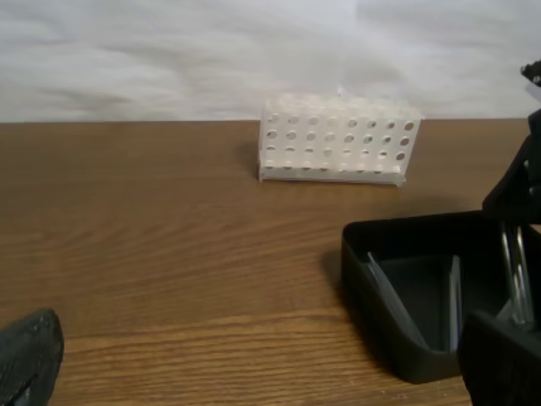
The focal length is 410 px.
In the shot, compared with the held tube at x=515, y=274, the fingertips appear lower.
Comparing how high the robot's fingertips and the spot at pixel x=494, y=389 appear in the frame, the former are higher.
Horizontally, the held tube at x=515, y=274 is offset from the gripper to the right.
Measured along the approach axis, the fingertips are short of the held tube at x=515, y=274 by 20.3 cm.
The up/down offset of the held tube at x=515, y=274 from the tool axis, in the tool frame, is 13.6 cm down.
